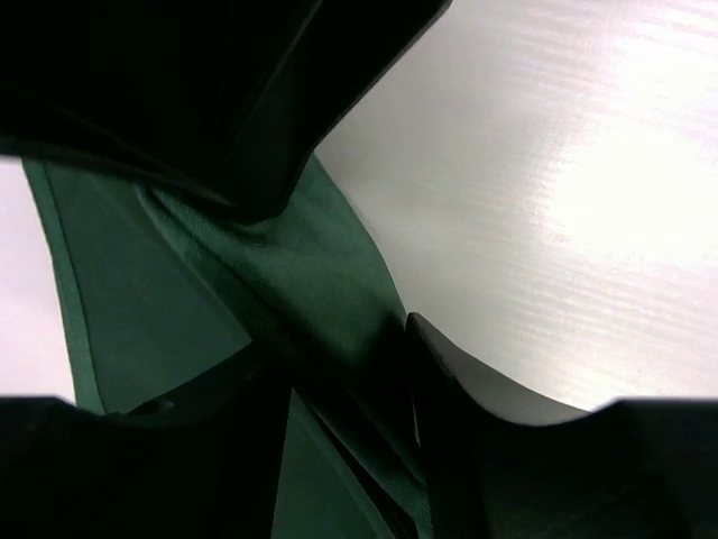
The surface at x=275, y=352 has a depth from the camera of 111 millimetres.
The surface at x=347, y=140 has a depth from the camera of 168 millimetres.
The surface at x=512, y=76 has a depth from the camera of 148 millimetres.
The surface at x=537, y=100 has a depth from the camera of 147 millimetres.
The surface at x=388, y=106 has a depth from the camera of 161 millimetres.
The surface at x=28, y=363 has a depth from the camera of 241 millimetres.
